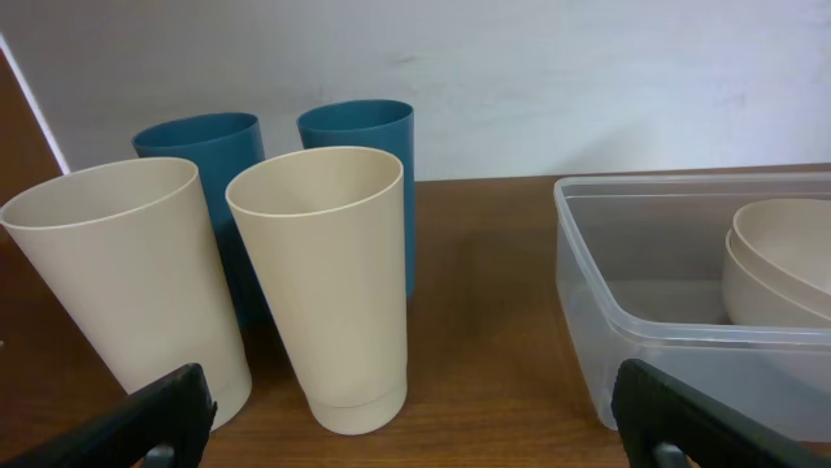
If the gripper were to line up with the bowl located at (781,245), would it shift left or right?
right
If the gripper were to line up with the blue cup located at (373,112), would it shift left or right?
left
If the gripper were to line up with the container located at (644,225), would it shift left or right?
right
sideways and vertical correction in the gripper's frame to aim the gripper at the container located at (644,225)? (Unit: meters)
right by 0.197; down by 0.080
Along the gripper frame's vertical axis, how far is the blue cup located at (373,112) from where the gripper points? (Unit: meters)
up by 0.010
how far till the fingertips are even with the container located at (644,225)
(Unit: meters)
0.260
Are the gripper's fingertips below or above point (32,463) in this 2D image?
above
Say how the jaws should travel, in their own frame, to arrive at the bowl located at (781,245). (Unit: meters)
right by 0.299; down by 0.086; forward by 0.234
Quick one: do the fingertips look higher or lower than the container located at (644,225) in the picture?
lower
